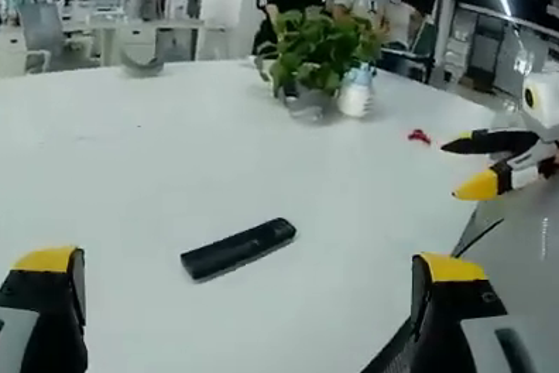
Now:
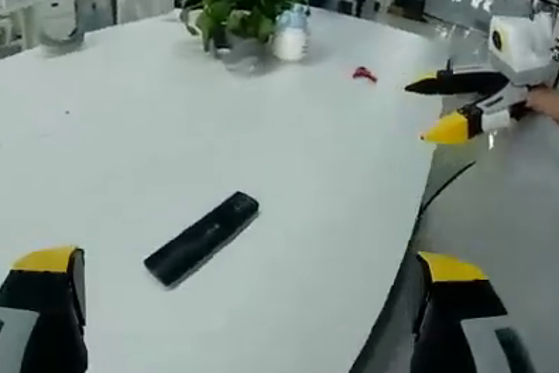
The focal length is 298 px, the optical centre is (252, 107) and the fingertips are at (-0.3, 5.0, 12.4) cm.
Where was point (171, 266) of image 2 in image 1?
[203, 266]
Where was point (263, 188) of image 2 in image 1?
[303, 219]
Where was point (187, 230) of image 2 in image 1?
[226, 239]
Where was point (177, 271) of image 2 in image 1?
[207, 271]
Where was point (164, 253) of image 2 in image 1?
[200, 254]
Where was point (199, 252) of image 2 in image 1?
[233, 258]
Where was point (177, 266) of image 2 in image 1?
[208, 267]
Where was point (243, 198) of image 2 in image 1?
[283, 224]
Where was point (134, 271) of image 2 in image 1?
[169, 264]
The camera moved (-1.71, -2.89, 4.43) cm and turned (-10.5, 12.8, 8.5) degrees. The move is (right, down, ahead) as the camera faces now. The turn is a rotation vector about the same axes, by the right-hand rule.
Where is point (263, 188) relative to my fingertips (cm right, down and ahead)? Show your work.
Match in image 1: (303, 219)
Lens distortion: too large to triangulate
Depth by eye ≈ 38.7 cm
Right of the camera ≈ 1.5 cm
Down from the camera ≈ 10.8 cm
From the fingertips = (right, down, depth) − fingertips = (1.5, 10.8, 38.7) − (-0.3, 5.0, 12.4) = (1.8, 5.8, 26.3) cm
Between the fingers? no
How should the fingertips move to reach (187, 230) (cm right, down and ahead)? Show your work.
Match in image 1: (226, 239)
Lens distortion: small
With the camera's turn undone = (226, 239) rotated by (10.5, -12.8, -8.5) degrees = (176, 189)
Disparity in y = 189 − 230 = -41 px
Pixels from centre = 189 − 107 = 82 px
Depth = (focal length × move down − pixels from centre × move ahead) ÷ disparity = (298 × (-2.89) − 82 × 4.43) ÷ (-41) = (-861.22 − 363.26) ÷ (-41) = -1224.48 ÷ (-41) = 29.9 cm
Right of the camera ≈ -7.0 cm
Down from the camera ≈ 13.3 cm
From the fingertips = (right, down, depth) − fingertips = (-7.0, 13.3, 29.9) − (-0.3, 5.0, 12.4) = (-6.7, 8.3, 17.5) cm
Between the fingers? no
